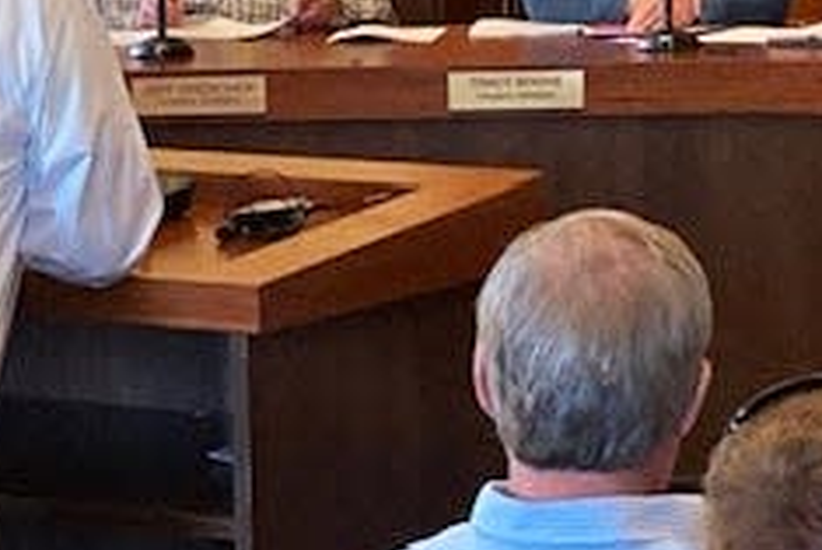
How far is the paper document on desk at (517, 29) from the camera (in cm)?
562.1
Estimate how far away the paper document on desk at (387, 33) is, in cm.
561.3
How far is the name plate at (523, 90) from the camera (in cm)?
510.5
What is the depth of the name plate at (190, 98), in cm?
517.0
